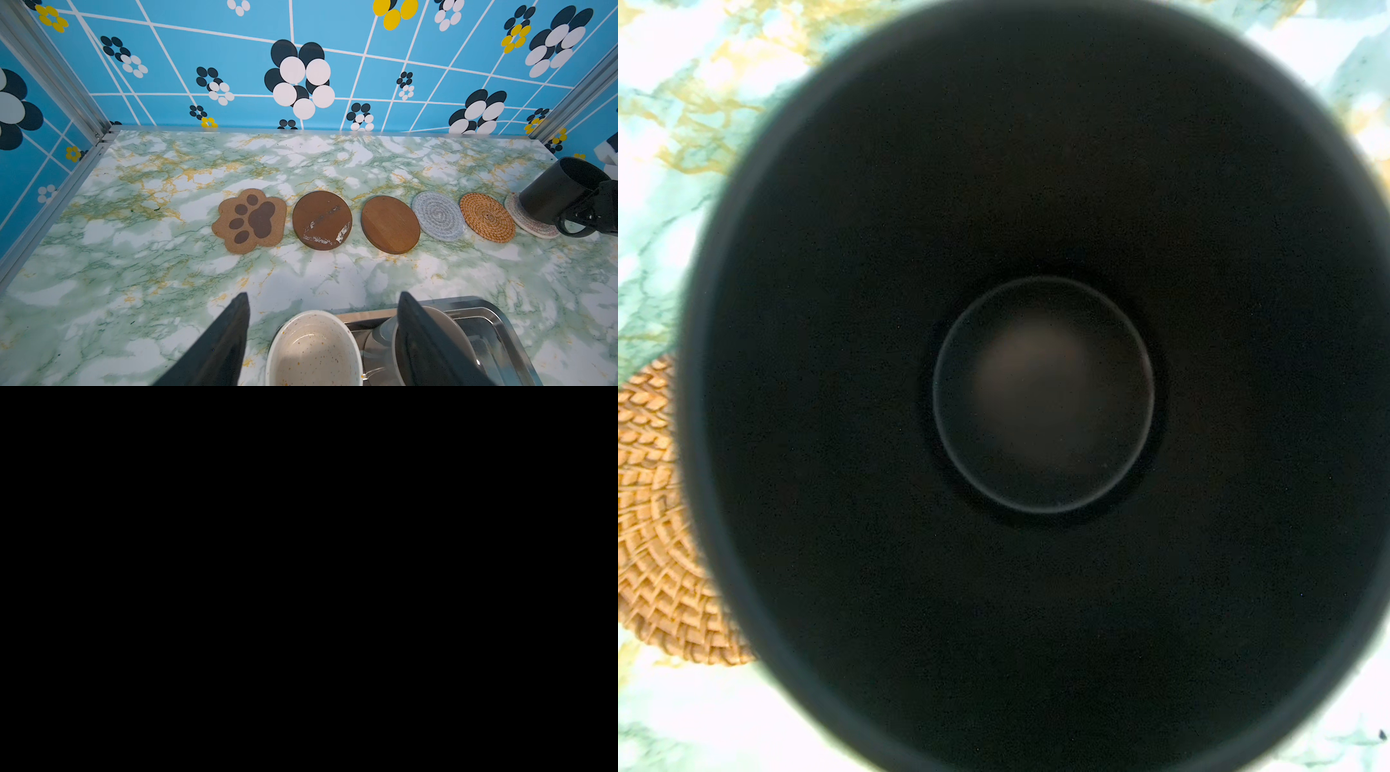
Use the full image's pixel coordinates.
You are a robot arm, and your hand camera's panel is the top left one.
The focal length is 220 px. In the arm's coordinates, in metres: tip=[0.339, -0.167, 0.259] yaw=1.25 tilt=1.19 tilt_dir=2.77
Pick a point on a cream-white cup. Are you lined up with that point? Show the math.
Cream-white cup: pixel (314, 350)
Where the gripper would land if lowered straight down: (297, 356)
Gap right in the image ≈ 0.021 m
Gap up in the image ≈ 0.005 m
Image right, in the arm's axes = (cos(yaw), sin(yaw)) = (cos(1.25), sin(1.25)) = (0.315, 0.949)
Image up, in the arm's axes = (-sin(yaw), cos(yaw)) = (-0.949, 0.315)
Move = gap right · image right + gap up · image up = 0.021 · (0.315, 0.949) + 0.005 · (-0.949, 0.315) = (0.002, 0.022) m
Goal = tip + move = (0.339, -0.167) + (0.002, 0.022) = (0.341, -0.145) m
Length of the move = √(0.002² + 0.022²) = 0.022 m
Lined up (within 0.02 m)? 0.022 ≥ 0.02, so no
